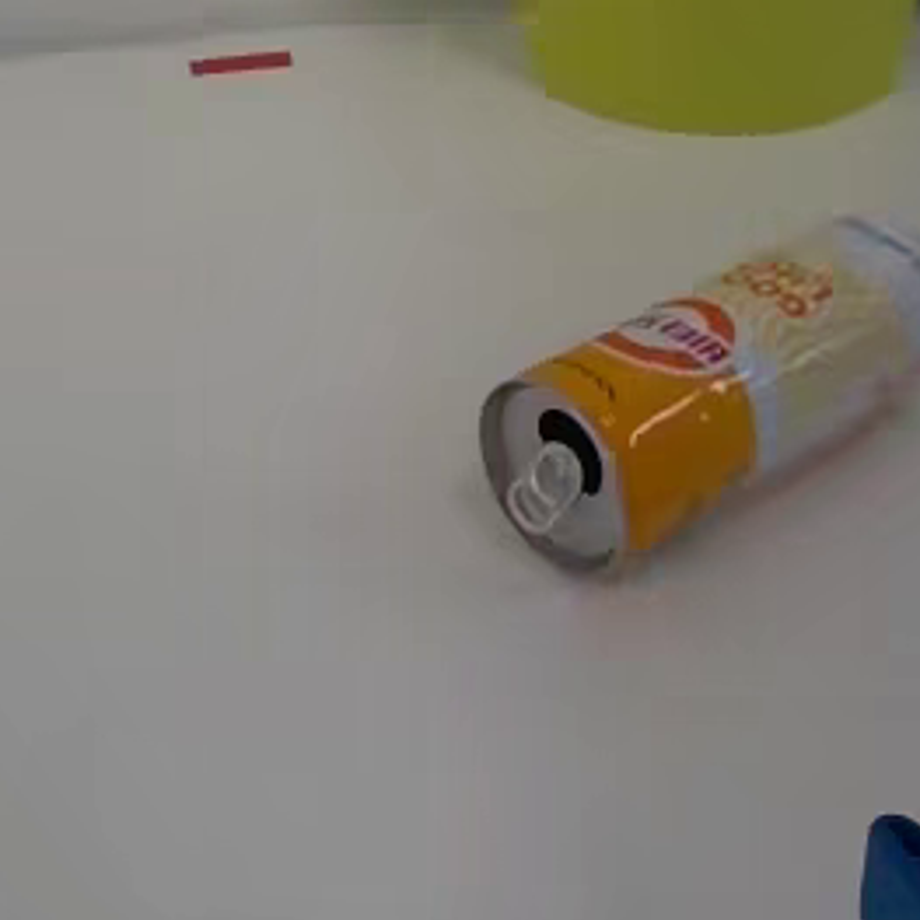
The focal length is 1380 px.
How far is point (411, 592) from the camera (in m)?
0.342
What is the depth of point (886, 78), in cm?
55.9
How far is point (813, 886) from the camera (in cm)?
26.8
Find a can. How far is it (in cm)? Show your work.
Position in the image: (715, 393)
Endpoints: (673, 297), (769, 484)
Size in pixels = √((769 - 673)² + (484 - 297)²) = 210 px
True size ≈ 5.3 cm
Depth = focal length · true size / size in pixels = 1380 · 5.3 / 210 = 34.8 cm
